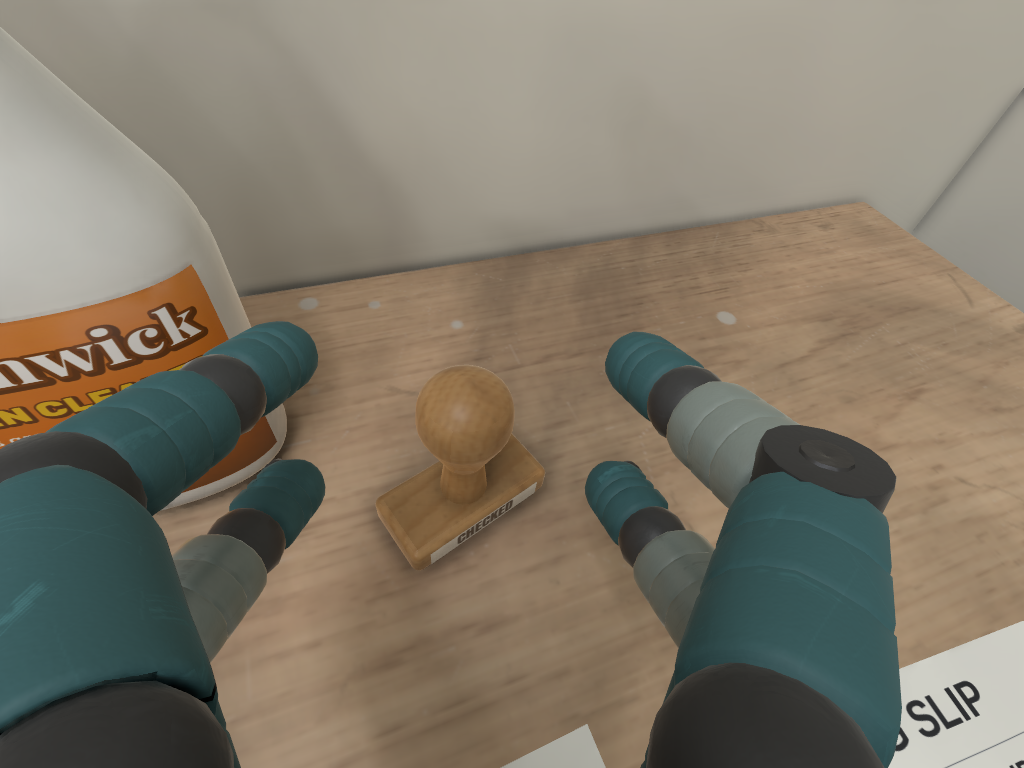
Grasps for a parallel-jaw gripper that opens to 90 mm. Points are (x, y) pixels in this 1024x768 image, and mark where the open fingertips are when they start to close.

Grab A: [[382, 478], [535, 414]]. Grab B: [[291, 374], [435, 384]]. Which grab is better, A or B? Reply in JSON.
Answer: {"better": "A", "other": "misses"}

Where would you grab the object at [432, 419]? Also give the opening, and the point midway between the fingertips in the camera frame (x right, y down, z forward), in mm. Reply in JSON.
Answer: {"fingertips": [[384, 444], [540, 446]], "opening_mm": 52, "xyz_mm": [-16, 21, 172]}

